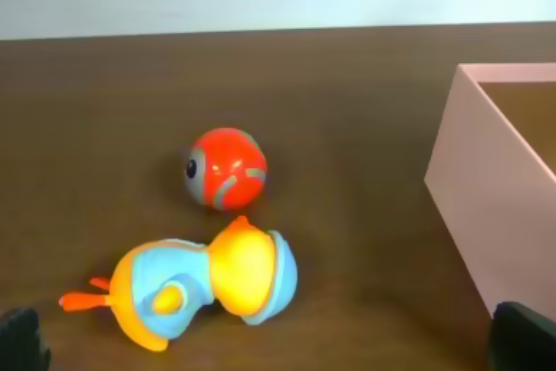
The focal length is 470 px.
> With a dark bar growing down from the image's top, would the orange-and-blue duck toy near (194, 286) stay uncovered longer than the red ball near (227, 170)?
yes
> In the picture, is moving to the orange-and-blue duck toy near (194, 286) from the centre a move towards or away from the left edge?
towards
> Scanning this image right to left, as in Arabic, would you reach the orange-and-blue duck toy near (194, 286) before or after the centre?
after
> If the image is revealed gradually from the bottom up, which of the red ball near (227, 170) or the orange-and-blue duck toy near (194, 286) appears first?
the orange-and-blue duck toy
